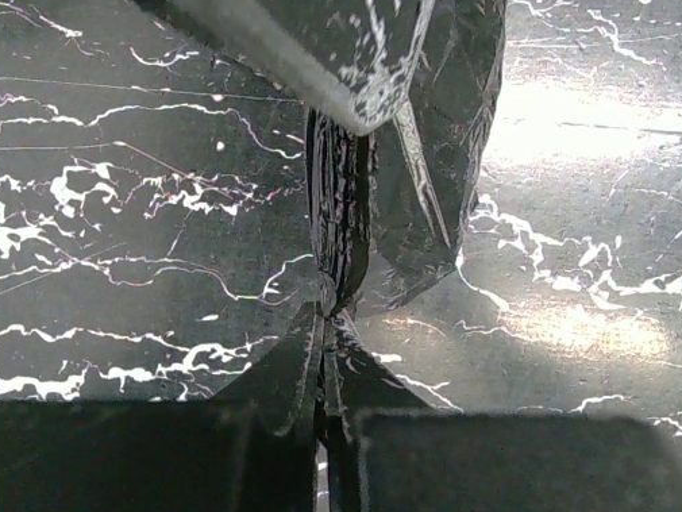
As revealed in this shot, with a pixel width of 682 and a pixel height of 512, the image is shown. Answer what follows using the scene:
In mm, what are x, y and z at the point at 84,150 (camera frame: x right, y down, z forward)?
(-153, -63, 308)

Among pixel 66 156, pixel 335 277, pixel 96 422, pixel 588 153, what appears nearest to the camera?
pixel 96 422

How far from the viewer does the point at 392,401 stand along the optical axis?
7.8cm

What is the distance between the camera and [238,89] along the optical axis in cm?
29.4

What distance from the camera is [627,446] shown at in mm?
32

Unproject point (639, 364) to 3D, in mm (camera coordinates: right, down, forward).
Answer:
(169, 61, 300)

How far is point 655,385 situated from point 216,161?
0.281m

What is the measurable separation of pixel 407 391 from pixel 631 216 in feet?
0.834

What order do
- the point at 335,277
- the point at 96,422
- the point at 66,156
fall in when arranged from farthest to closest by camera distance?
the point at 66,156
the point at 335,277
the point at 96,422

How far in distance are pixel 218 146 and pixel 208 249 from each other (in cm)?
6.0

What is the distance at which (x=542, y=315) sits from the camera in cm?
30.0

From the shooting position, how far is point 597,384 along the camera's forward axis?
0.304 m

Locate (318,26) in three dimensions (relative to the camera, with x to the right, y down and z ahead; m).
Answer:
(-0.003, -0.027, 0.062)

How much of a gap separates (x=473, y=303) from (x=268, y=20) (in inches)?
10.49

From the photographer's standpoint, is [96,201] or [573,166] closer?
[573,166]

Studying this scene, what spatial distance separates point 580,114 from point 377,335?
164 mm

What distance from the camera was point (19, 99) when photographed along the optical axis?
0.306 meters

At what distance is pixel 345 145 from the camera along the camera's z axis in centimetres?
11.6

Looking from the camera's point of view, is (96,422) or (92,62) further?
(92,62)

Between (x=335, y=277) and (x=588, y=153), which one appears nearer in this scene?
(x=335, y=277)

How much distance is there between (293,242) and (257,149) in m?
0.057

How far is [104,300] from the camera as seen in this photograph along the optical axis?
32.3 cm

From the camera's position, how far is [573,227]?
11.43 inches
